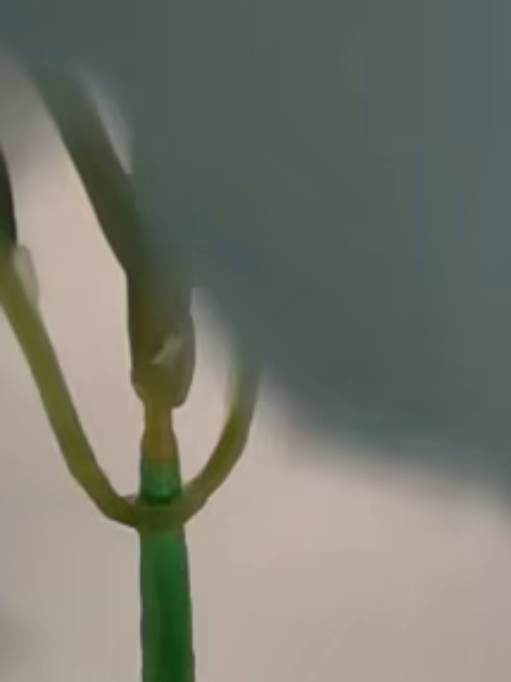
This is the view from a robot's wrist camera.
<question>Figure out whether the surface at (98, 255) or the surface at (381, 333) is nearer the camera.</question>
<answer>The surface at (381, 333)</answer>
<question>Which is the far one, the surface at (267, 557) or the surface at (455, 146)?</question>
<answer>The surface at (267, 557)</answer>
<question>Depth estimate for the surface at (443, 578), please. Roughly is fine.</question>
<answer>275 millimetres</answer>
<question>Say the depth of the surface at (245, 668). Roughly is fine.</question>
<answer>274 millimetres</answer>
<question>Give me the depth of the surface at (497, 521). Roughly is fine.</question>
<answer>276 millimetres</answer>
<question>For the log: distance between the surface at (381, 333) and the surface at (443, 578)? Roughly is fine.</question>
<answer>89 millimetres</answer>
